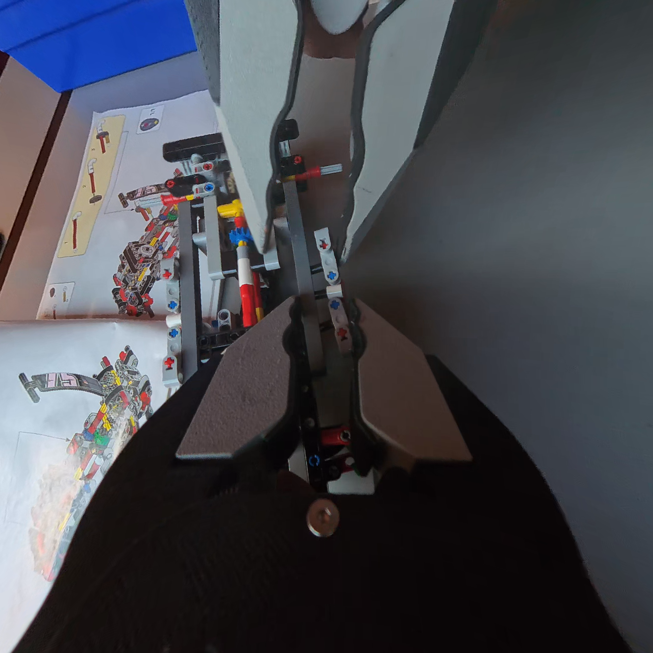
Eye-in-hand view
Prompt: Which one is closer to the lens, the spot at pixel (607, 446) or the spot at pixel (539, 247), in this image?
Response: The spot at pixel (607, 446) is nearer the lens.

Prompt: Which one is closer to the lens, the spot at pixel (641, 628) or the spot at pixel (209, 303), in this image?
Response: The spot at pixel (641, 628) is nearer the lens.

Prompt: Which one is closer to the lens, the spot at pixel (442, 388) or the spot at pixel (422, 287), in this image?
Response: The spot at pixel (442, 388) is nearer the lens.

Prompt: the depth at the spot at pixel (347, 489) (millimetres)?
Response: It's 158mm away.

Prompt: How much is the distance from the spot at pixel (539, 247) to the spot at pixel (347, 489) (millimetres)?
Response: About 184mm.

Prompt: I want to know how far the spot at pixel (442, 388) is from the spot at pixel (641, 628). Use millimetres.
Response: Roughly 152mm.

